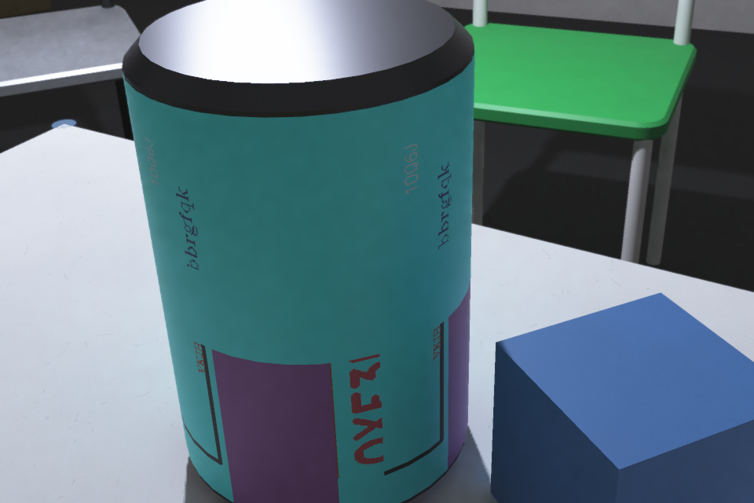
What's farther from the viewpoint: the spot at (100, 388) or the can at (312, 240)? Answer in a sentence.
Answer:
The more distant is the spot at (100, 388).
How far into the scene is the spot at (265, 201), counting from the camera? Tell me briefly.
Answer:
About 18.3 cm.
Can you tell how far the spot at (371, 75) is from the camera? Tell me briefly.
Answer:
17.8 cm or so.
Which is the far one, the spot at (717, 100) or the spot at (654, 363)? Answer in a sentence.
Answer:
The spot at (717, 100) lies farther out.
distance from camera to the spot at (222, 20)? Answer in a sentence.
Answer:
It's 21.0 cm away.
